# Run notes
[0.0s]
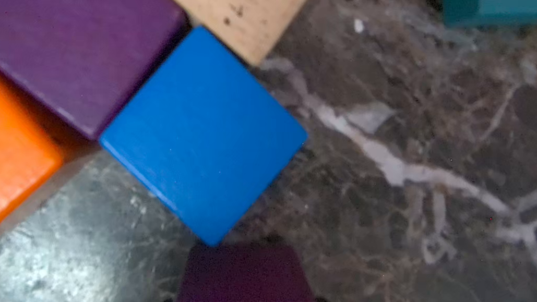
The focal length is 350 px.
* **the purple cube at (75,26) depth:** 7 cm
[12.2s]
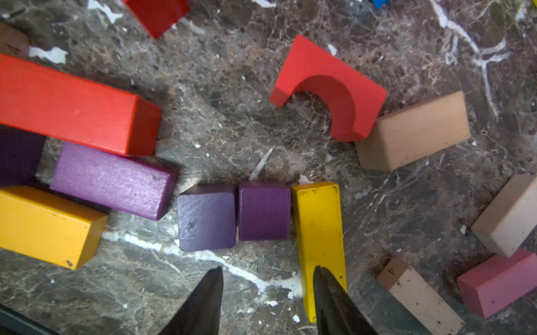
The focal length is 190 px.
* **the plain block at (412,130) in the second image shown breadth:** 3 cm
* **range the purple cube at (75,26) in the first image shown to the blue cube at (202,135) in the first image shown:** 3 cm
